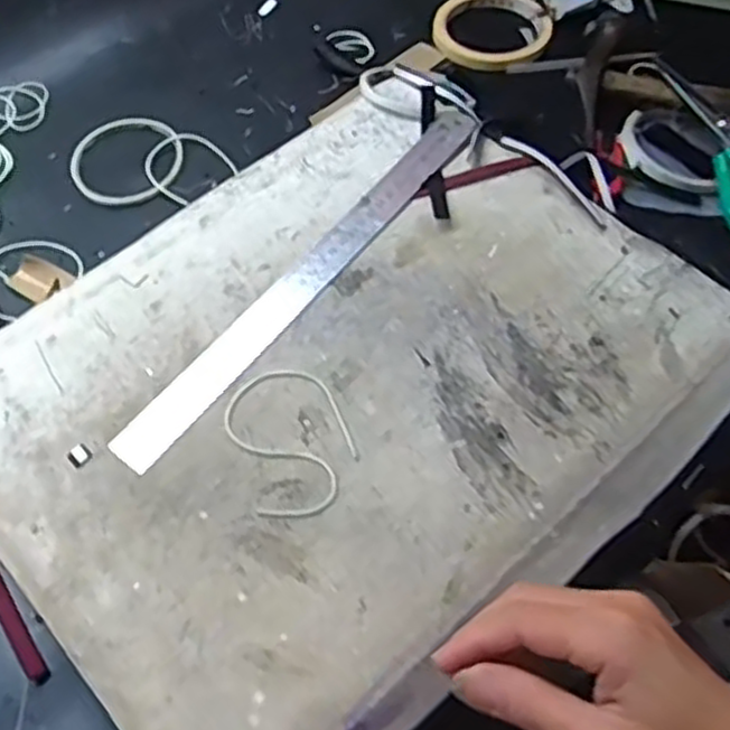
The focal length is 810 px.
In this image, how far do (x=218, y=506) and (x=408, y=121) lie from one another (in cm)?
30.3

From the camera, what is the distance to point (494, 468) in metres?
0.436

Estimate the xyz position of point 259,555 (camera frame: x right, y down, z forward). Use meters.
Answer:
(-0.053, 0.094, 0.410)

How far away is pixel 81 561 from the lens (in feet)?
1.331

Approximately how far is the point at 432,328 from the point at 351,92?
8.76 inches

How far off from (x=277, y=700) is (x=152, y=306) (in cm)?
23.3

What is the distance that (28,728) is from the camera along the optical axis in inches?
15.37

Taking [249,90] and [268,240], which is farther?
[249,90]

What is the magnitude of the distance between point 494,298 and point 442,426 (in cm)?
9.1

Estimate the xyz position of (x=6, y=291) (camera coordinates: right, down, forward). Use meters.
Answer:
(-0.240, -0.049, 0.520)

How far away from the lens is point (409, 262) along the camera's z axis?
19.79 inches

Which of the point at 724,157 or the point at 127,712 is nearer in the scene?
the point at 127,712

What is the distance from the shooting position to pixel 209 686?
379 millimetres

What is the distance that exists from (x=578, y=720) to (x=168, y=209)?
0.402m

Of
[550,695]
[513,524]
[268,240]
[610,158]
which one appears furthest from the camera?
[610,158]

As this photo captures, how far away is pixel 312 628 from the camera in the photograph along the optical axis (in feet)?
1.292

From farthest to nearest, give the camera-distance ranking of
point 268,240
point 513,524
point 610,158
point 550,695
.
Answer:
point 610,158, point 268,240, point 513,524, point 550,695

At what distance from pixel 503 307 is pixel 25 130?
1.285 ft

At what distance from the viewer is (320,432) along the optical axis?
445 mm

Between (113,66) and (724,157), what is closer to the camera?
(724,157)

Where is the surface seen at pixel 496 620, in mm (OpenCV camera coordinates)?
(52, 102, 344)

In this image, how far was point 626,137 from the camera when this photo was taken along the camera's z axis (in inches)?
23.04

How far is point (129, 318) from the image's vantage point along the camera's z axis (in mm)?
480
